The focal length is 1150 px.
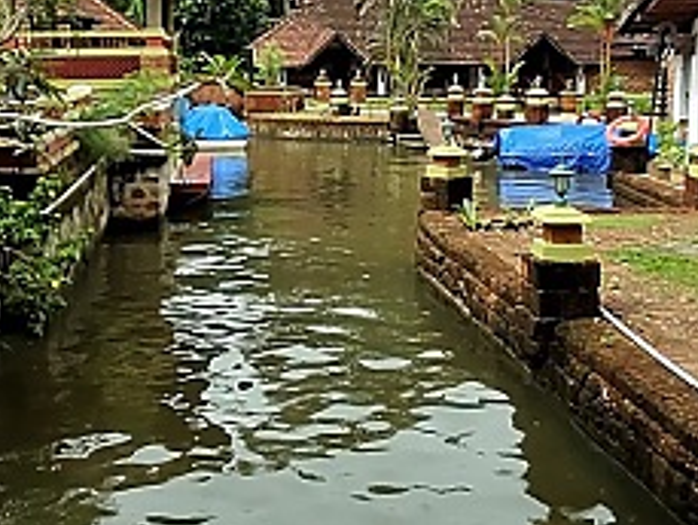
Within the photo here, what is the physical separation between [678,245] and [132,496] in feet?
25.2

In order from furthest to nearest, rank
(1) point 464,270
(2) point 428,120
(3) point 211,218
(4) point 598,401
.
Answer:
(2) point 428,120 > (3) point 211,218 > (1) point 464,270 > (4) point 598,401

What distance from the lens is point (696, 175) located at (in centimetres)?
1655

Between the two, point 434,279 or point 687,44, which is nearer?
point 434,279

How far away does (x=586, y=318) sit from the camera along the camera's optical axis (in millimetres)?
10167

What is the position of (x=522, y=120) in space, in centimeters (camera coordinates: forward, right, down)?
(2886, 410, -349)

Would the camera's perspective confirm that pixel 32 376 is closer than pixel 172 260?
Yes

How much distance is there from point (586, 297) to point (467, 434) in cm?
182

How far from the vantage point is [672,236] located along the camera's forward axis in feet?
45.6

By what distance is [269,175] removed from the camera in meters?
25.5

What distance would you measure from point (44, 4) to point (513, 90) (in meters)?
26.6

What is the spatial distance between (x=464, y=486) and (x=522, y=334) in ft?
9.25

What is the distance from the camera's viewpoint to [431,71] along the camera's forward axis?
136 ft

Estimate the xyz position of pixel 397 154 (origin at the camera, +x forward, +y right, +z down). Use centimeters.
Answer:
(2999, 114, -281)

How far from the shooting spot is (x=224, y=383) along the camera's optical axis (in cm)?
1040

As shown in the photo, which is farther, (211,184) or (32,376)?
(211,184)

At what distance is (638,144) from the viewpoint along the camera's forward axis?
23638mm

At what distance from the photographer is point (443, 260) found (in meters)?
14.0

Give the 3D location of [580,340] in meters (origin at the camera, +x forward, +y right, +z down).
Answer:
(9.66, 1.81, 0.61)

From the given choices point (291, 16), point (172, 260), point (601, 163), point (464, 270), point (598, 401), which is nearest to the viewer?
point (598, 401)

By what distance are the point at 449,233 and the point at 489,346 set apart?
289cm

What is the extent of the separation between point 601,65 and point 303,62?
9903mm

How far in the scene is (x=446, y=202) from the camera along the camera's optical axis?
16.1 meters
